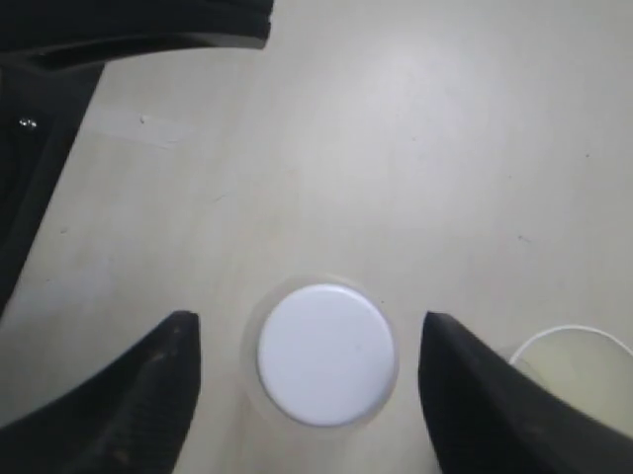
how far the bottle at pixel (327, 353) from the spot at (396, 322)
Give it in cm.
Approx. 16.5cm
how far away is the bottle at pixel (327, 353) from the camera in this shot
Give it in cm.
Approx. 13.9cm
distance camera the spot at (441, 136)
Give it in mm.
Approx. 336mm
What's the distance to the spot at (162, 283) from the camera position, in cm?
Approx. 30.3cm
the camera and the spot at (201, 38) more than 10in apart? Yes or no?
No
